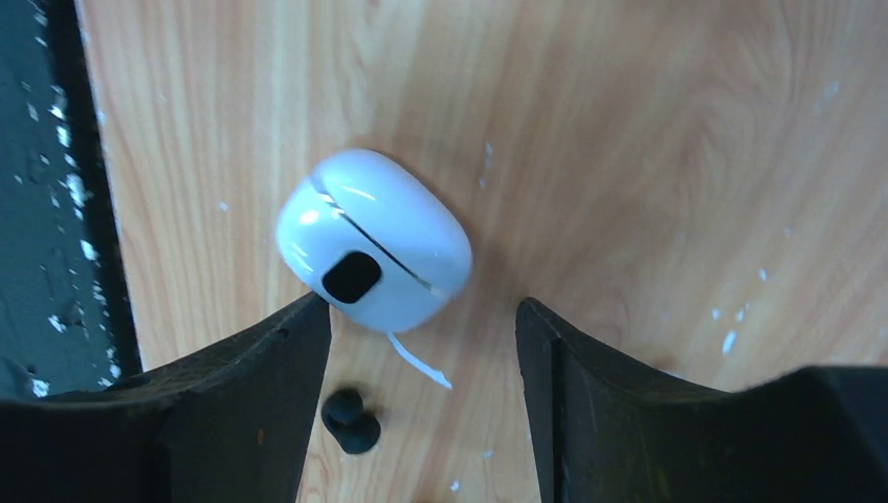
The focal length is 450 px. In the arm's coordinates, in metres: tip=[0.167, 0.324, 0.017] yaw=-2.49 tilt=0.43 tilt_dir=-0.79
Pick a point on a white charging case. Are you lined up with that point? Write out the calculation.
White charging case: pixel (374, 246)
Where the gripper would land: (421, 303)
Error right in the picture ≈ -0.010 m
Error up in the picture ≈ 0.028 m
Picture right, in the arm's axes = (cos(yaw), sin(yaw)) = (cos(-2.49), sin(-2.49)) = (-0.795, -0.606)
Picture up, in the arm's axes = (-sin(yaw), cos(yaw)) = (0.606, -0.795)
Move = error right · picture right + error up · picture up = -0.010 · (-0.795, -0.606) + 0.028 · (0.606, -0.795) = (0.025, -0.016) m
Goal = tip + move = (0.167, 0.324) + (0.025, -0.016) = (0.192, 0.308) m
Distance to move = √(0.025² + (-0.016)²) = 0.030 m
Lined up (within 0.02 m)? 0.030 ≥ 0.02, so no
